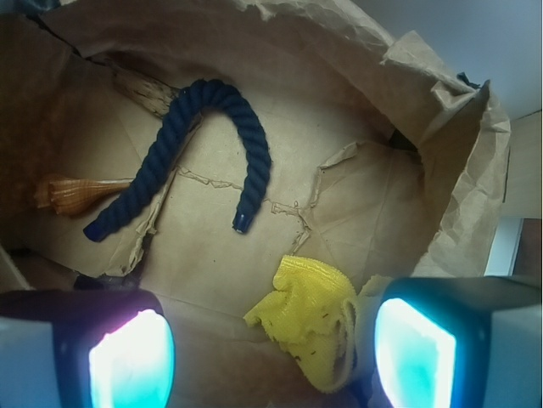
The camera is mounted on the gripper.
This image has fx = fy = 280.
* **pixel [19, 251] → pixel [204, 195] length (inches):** 5.7
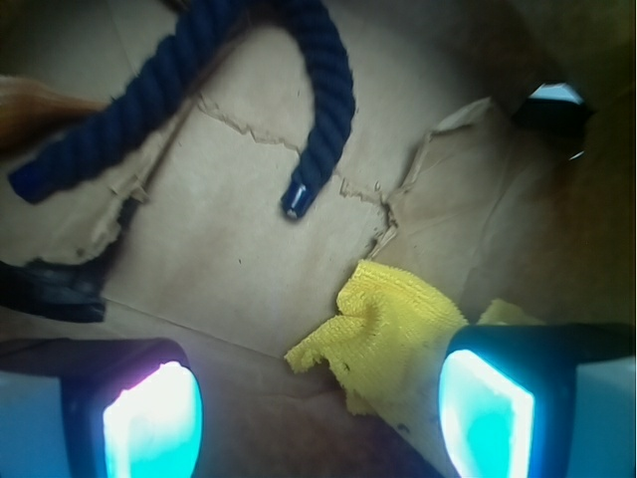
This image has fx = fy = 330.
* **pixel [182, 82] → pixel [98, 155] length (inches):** 1.7
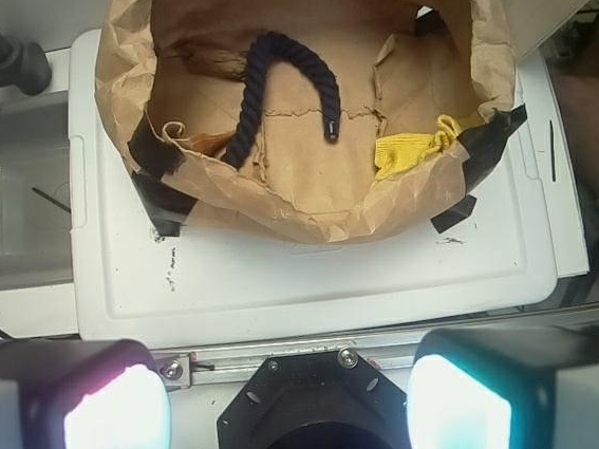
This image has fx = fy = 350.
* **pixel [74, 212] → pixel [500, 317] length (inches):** 15.3
